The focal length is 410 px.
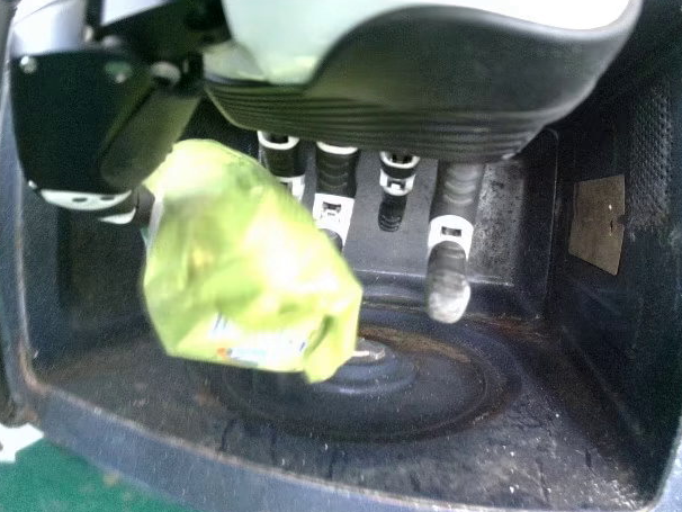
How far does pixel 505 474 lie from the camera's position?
14.8 centimetres

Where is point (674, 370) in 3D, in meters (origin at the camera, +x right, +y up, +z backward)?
(0.124, -0.046, -0.118)

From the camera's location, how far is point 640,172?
16.4 cm

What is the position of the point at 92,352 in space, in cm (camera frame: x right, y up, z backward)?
(-15.5, -6.2, -22.6)

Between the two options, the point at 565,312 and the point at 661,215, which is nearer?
the point at 661,215

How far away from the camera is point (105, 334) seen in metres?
0.244

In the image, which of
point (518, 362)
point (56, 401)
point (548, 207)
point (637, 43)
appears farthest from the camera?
point (548, 207)

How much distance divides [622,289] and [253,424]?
197mm

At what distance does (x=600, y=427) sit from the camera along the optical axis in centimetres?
17.0

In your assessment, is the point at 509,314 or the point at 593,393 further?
the point at 509,314

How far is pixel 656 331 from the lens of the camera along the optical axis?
5.47 inches

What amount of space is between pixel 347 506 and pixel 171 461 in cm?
8.0

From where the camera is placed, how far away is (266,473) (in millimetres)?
151

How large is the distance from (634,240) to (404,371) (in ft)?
0.557

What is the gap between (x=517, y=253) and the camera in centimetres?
40.0

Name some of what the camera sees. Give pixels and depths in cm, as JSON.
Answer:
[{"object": "oven floor", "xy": [550, 438], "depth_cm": 17.2}]

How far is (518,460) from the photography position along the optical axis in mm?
157

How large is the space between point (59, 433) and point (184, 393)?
7.9 cm
